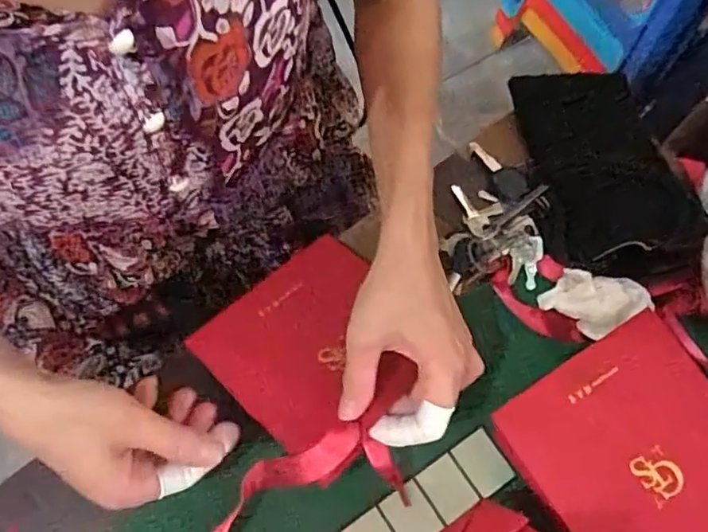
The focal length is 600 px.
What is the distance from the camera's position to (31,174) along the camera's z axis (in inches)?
11.85

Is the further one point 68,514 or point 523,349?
point 523,349

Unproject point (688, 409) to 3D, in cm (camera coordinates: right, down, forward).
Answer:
(21.9, 9.4, 39.1)

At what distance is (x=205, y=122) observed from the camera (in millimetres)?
329

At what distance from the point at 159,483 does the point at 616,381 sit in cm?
30.2

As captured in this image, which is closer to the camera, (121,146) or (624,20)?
(121,146)

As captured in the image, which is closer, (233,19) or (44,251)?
(233,19)

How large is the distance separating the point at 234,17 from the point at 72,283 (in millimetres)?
225

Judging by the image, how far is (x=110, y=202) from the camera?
0.350 metres

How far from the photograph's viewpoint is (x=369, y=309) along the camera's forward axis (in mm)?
365

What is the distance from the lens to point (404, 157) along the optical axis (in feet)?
1.294

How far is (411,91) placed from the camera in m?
0.409

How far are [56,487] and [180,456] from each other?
0.116 m

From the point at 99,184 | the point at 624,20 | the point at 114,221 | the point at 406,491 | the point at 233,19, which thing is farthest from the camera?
the point at 624,20

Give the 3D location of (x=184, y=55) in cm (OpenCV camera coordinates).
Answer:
(-8.3, -10.3, 29.3)

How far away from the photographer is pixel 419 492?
410 mm

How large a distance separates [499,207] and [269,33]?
25.9 centimetres

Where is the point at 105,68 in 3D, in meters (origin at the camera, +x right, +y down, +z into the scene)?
(-0.115, -0.091, 0.277)

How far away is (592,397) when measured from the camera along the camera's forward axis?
1.310ft

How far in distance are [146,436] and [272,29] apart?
240mm

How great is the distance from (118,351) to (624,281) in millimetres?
416

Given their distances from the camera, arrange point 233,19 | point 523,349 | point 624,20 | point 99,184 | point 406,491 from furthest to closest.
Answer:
point 624,20, point 523,349, point 406,491, point 99,184, point 233,19

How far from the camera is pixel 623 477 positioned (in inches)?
15.21
